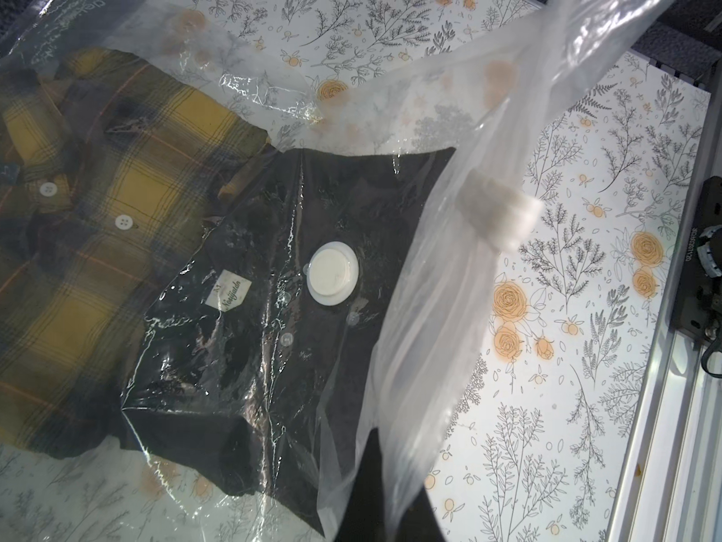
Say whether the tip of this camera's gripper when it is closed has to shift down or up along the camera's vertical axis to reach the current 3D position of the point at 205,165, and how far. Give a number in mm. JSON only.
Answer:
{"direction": "up", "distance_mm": 140}

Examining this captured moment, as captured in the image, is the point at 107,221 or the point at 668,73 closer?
the point at 107,221

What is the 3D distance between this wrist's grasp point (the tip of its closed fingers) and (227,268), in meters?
0.22

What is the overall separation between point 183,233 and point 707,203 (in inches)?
22.36

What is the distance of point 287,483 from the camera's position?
238 mm

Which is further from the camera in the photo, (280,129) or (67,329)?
(280,129)

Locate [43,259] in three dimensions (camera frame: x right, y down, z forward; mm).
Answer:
(-250, -9, 260)

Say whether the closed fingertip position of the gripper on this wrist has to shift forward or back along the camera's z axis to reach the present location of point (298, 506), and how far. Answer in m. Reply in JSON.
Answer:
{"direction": "forward", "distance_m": 0.139}

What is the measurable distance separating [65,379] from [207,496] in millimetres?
136

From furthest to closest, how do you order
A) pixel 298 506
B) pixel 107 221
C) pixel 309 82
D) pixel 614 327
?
pixel 309 82, pixel 614 327, pixel 107 221, pixel 298 506

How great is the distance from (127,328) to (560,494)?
39.1 centimetres

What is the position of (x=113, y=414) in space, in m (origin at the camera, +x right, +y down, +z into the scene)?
(-0.188, 0.102, 0.247)

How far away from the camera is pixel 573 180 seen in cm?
34.3

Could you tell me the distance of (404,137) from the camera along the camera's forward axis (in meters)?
0.35

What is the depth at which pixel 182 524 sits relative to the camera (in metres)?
0.26

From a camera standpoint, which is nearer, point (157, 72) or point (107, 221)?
point (107, 221)

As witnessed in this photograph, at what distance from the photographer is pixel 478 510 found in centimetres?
25.9

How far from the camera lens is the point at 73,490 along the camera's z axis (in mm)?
264

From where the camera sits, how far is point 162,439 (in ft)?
0.81

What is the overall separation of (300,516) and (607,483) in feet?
0.90

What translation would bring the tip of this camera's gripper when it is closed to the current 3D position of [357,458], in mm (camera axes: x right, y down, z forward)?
(-9, 74, 121)

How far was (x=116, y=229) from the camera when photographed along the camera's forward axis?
26.8cm

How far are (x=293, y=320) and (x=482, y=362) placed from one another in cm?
18.3

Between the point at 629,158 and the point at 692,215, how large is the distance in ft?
0.32

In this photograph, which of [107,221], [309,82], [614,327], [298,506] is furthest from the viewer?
[309,82]

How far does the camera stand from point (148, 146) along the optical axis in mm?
282

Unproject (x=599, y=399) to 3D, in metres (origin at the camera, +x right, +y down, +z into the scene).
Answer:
(0.235, 0.118, 0.283)
